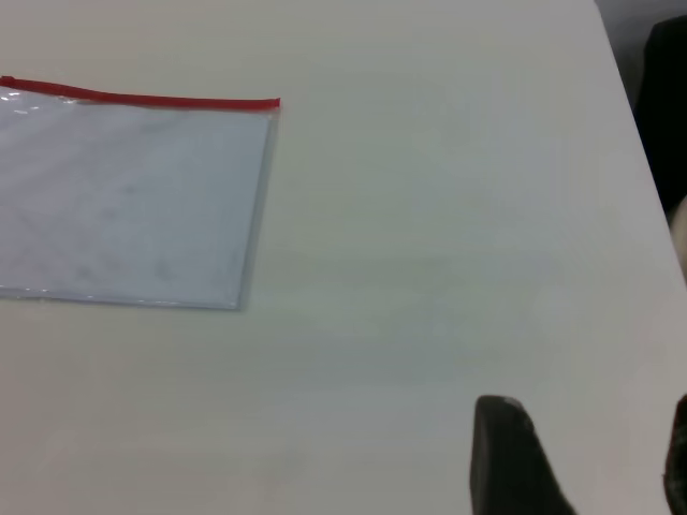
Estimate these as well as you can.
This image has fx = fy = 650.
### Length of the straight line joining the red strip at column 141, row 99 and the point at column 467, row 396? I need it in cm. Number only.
42.1

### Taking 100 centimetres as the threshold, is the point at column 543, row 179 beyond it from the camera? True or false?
False

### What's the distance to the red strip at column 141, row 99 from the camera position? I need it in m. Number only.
0.647

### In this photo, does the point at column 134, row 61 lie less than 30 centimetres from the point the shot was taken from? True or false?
False

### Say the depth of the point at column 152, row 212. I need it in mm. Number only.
575

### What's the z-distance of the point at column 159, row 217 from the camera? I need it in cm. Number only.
57.3

